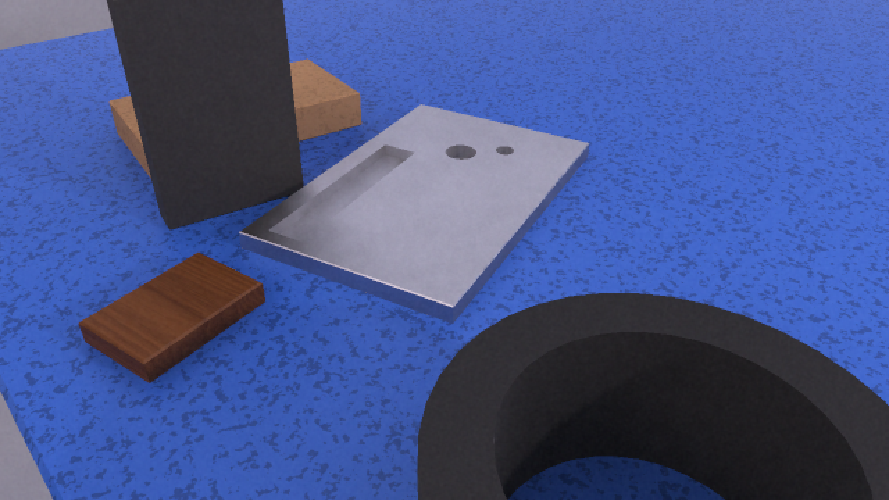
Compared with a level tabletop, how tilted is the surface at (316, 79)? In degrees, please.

0 deg

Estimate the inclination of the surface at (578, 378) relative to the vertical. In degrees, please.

0 deg

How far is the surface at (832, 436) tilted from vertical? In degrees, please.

1 deg

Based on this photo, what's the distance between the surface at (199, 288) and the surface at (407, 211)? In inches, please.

4 inches

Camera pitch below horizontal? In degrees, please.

35 deg

